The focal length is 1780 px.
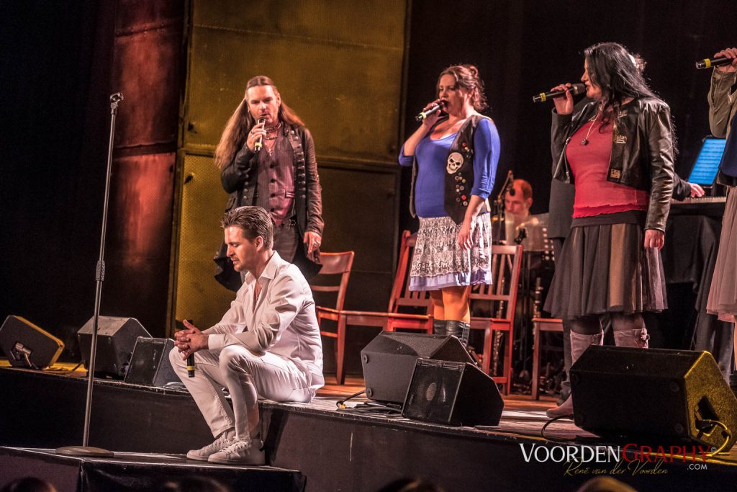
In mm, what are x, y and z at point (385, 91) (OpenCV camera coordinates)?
(117, -1063, 12258)

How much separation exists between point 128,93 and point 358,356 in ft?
7.90

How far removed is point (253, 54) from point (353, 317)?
6.79 feet

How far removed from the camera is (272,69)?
1173 centimetres

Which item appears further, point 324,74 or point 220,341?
point 324,74

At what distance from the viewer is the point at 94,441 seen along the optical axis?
9117 millimetres

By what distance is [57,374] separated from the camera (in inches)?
382

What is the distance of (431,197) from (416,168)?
0.99 feet

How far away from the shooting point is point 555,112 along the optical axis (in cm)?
752

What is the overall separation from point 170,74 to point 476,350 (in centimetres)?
308

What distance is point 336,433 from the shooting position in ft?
22.2

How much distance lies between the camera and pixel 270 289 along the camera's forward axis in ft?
23.6

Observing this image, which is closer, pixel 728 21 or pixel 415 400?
pixel 415 400

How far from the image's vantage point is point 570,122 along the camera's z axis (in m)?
7.40

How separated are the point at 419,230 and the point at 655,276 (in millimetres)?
1777

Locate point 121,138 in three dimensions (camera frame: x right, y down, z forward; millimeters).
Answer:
(-1710, -744, 12328)

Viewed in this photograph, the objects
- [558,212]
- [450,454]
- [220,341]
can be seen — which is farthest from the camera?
[558,212]

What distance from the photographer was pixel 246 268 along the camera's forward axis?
7305 millimetres

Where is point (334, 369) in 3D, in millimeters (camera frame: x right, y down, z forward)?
(-228, 821, 11852)

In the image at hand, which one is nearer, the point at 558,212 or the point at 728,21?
the point at 558,212

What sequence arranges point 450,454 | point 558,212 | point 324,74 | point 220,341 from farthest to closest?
point 324,74 → point 558,212 → point 220,341 → point 450,454

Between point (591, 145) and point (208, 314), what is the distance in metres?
4.93

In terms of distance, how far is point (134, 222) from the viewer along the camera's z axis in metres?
12.1
